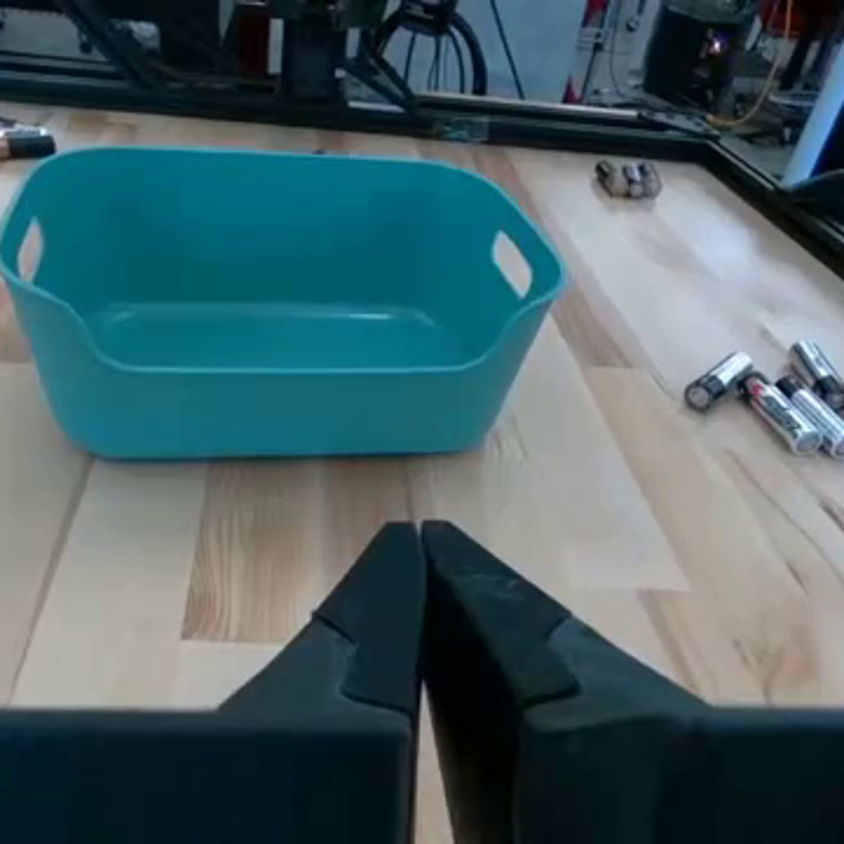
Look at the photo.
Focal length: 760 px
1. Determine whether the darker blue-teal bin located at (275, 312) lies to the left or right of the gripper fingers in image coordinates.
left
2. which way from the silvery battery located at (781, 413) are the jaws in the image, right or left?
left
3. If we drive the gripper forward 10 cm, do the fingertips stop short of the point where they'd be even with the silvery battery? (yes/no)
Yes
